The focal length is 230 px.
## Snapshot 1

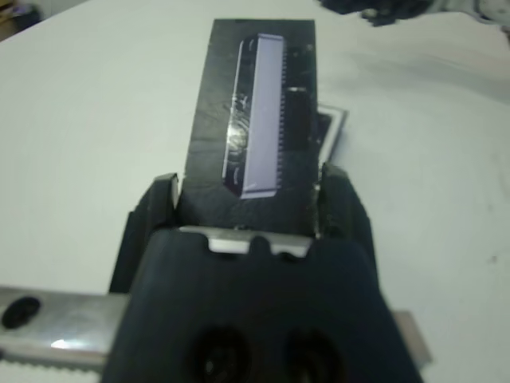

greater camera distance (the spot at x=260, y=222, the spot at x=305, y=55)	The spot at x=305, y=55
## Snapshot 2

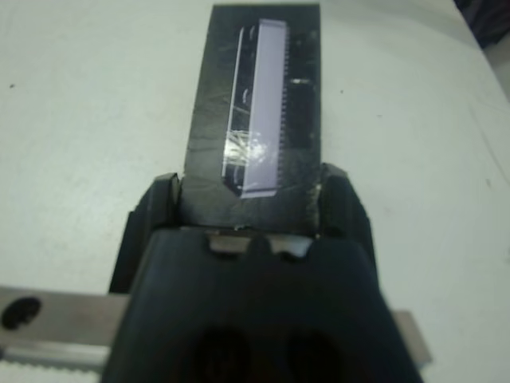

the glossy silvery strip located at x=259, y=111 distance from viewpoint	10.5 cm
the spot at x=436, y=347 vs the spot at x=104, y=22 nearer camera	The spot at x=436, y=347
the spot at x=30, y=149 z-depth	12.0 cm
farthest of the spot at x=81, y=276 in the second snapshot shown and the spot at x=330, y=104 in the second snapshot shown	The spot at x=330, y=104 in the second snapshot shown
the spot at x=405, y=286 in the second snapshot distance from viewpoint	11.9 cm
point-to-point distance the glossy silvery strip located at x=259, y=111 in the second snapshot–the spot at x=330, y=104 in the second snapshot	9.2 cm
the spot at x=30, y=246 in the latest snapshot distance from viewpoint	10.0 cm
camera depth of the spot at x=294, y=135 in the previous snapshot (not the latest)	10.5 cm
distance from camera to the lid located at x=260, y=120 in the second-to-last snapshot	10.9 cm
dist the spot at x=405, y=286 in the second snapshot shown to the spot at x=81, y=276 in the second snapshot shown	15.3 cm
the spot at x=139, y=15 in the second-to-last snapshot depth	44.1 cm
